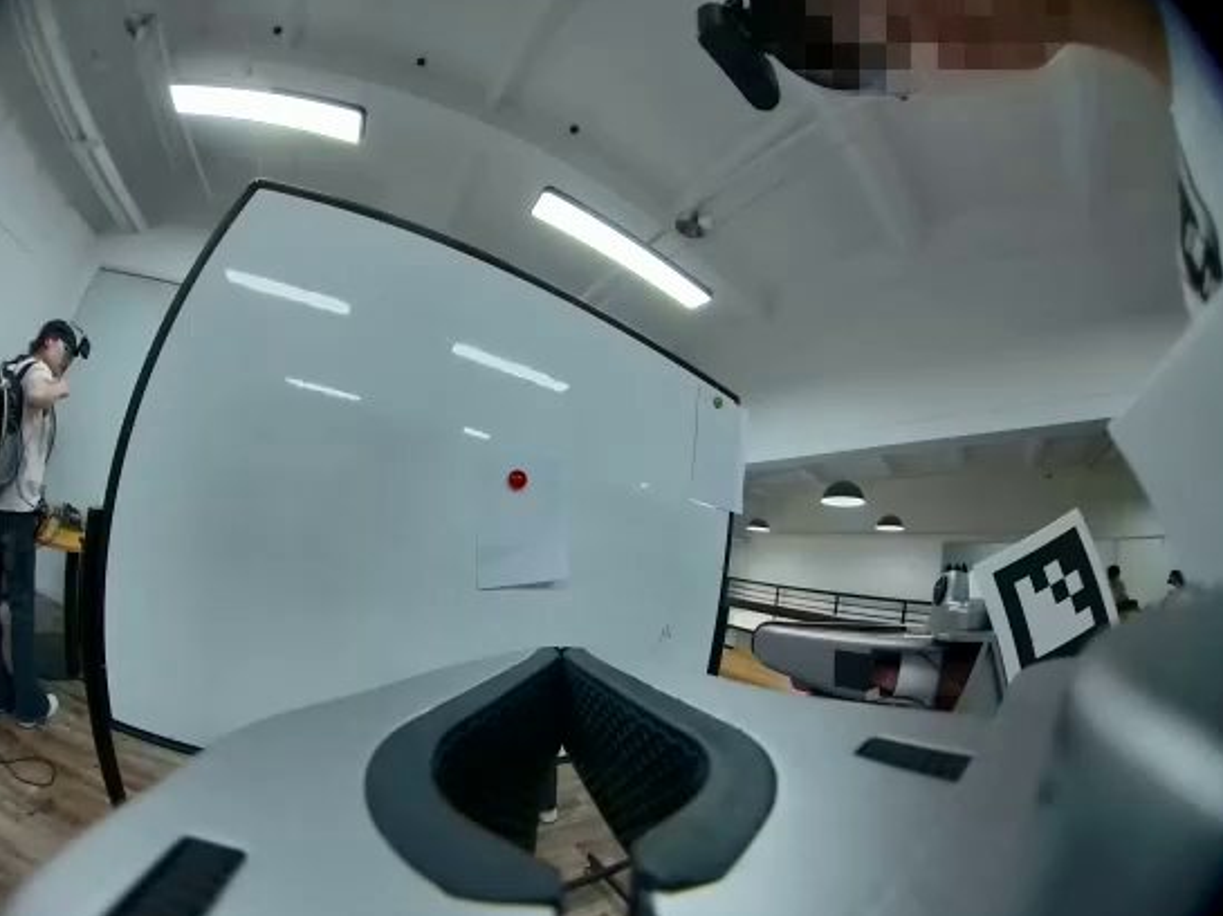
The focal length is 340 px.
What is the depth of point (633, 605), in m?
0.632
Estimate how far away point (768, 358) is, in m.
2.771
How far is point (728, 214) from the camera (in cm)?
152.5
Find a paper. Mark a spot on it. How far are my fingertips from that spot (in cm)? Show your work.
Where the fingertips would meet: at (594, 635), depth: about 11.0 cm
Paper: at (519, 521), depth: about 52.6 cm
Forward = object depth - fingertip depth = 52.6 - 11.0 = 41.6 cm
Right of the fingertips: about -9.0 cm
Down from the fingertips: about 1.2 cm
Total distance = sqrt(forward^2 + right^2 + down^2) = sqrt(41.6^2 + (-9.0)^2 + 1.2^2) = 42.6 cm
